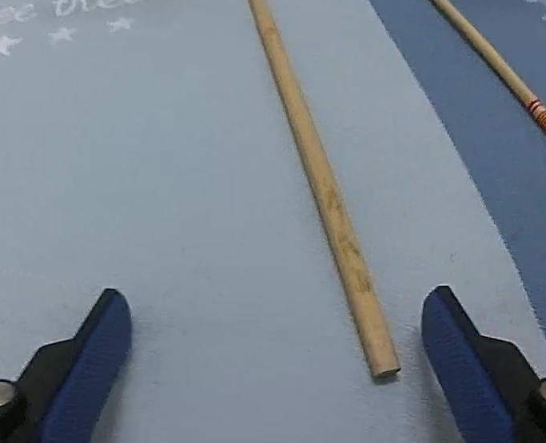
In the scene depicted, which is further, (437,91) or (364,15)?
(364,15)

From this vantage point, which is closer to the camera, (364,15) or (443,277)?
(443,277)

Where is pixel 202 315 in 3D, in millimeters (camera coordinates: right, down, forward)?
(-19, 25, 128)

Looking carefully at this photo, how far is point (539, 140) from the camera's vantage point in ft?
0.572

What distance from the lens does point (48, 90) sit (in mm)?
172

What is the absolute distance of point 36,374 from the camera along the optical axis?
8.2cm

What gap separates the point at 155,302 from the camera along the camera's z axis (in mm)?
129

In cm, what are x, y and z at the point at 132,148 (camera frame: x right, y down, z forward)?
(-4.7, -2.4, 15.8)

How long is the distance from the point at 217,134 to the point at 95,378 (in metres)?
0.095

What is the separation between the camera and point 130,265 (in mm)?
134

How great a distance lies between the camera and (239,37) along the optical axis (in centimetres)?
19.6

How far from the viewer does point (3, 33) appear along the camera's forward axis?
0.191 m

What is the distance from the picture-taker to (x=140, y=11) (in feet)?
0.667

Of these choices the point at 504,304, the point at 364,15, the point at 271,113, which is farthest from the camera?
the point at 364,15

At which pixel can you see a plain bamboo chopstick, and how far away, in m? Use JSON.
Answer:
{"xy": [316, 164], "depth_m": 0.153}

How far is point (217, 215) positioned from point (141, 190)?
2.5 cm

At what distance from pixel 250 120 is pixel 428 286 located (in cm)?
8.2

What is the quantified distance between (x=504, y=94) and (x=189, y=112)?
132 millimetres
